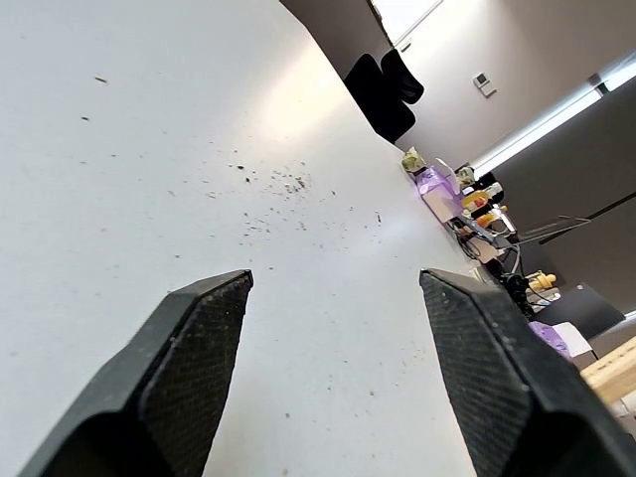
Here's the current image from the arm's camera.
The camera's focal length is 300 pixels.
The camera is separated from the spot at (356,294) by 19 centimeters.
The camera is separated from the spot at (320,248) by 19 centimeters.
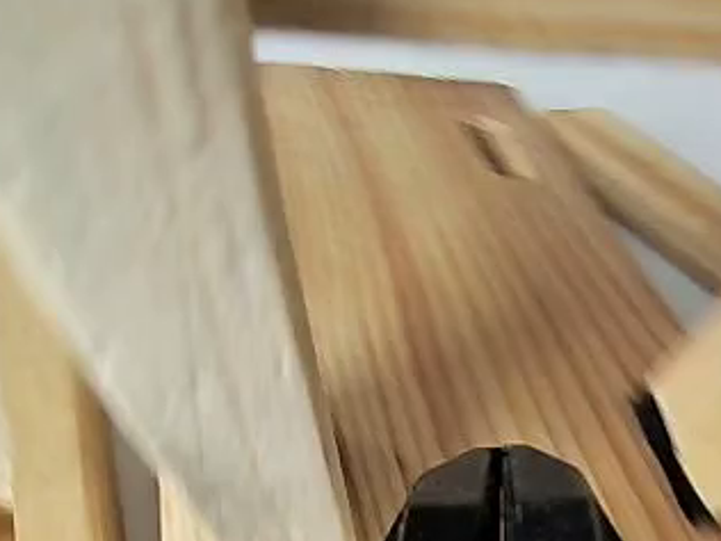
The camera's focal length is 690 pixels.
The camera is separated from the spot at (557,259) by 20 centimeters.
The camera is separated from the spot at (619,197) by 26 centimeters.
